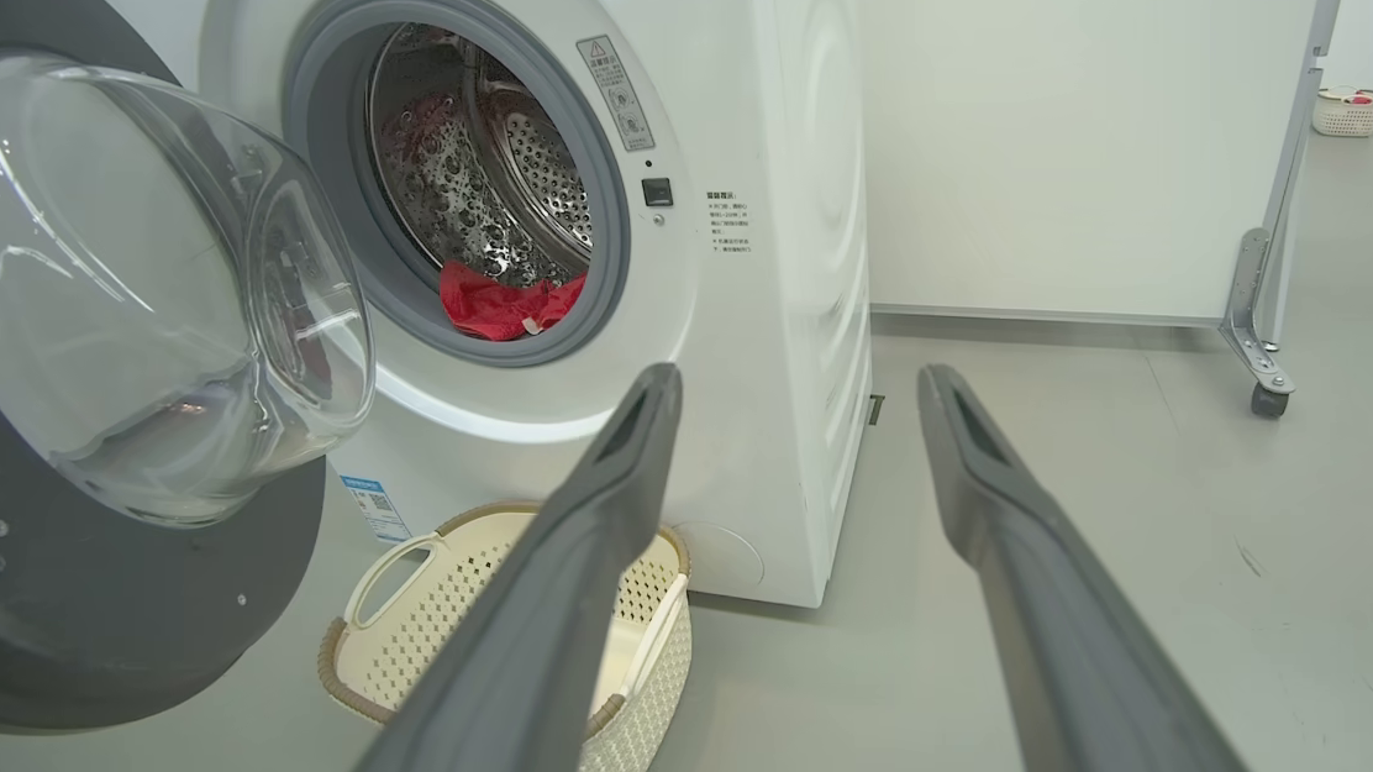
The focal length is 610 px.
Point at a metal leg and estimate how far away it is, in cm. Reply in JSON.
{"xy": [1273, 384], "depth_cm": 80.9}
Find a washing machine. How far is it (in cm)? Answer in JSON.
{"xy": [631, 10], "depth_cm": 36.9}
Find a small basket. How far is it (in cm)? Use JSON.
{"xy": [378, 650], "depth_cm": 52.8}
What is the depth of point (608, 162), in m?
0.446
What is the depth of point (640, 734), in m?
0.478
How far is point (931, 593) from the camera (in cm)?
65.0
